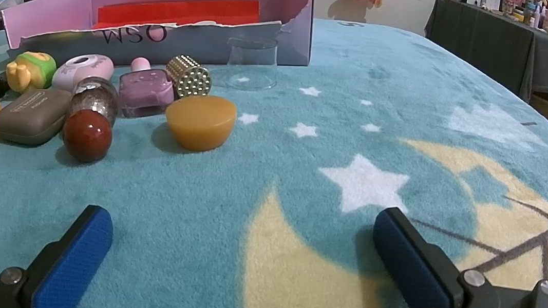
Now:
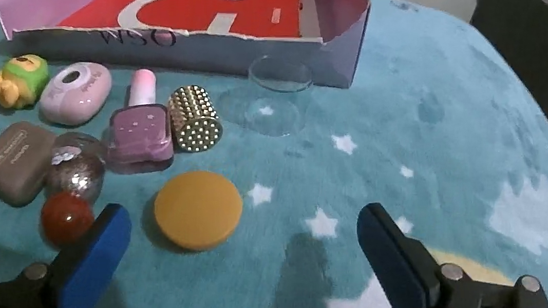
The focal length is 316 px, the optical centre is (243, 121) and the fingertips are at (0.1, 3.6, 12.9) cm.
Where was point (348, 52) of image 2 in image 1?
[302, 32]
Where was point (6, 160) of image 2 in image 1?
[26, 107]
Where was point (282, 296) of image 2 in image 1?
[282, 170]
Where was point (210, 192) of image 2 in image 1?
[211, 101]
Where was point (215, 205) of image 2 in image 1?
[214, 109]
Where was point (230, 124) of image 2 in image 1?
[215, 87]
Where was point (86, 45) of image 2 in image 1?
[87, 50]
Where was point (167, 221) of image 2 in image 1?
[177, 120]
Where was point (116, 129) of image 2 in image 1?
[125, 82]
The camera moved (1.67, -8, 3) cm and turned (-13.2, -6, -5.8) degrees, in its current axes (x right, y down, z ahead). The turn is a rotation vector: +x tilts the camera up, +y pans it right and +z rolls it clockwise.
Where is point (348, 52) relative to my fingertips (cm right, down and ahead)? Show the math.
In image 1: (302, 32)
Lens distortion: small
Corrected for the turn = (302, 32) rotated by (13.2, 6, 5.8) degrees = (359, -48)
Parallax in y = -48 − 52 = -100 px
Pixels from centre = -48 − 121 = -169 px
Depth = (focal length × move down − pixels from centre × move ahead) ÷ parallax = (316 × (-8) − (-169) × 3) ÷ (-100) = (-2528 − (-507)) ÷ (-100) = -2021 ÷ (-100) = 20.2 cm
Right of the camera ≈ 7.1 cm
Down from the camera ≈ -4.6 cm
Offset = (right, down, depth) − fingertips = (7.1, -4.6, 20.2) − (0.1, 3.6, 12.9) = (7.0, -8.2, 7.3) cm
Between the fingers? no
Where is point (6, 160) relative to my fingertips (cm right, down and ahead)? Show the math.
In image 1: (26, 107)
Lens distortion: too large to triangulate
Depth ≈ 13.6 cm
Right of the camera ≈ -12.9 cm
Down from the camera ≈ 2.2 cm
Offset = (right, down, depth) − fingertips = (-12.9, 2.2, 13.6) − (0.1, 3.6, 12.9) = (-13.0, -1.4, 0.7) cm
Between the fingers? no
